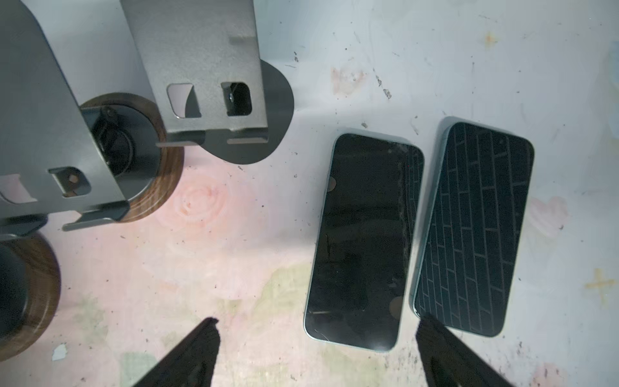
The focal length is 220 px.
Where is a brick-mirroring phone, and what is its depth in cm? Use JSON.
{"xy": [475, 231], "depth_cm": 16.7}
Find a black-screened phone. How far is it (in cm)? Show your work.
Location: (365, 241)
Edges: (318, 233), (410, 249)
Span in the image = √((410 - 318)² + (249 - 233)²) = 93 px
Real span ≈ 7.0 cm
Distance = focal length × real span / span in the image = 220 × 7.0 / 93 = 16.6 cm
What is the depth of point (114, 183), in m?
0.120
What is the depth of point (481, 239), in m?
0.167
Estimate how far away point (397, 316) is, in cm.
16.1
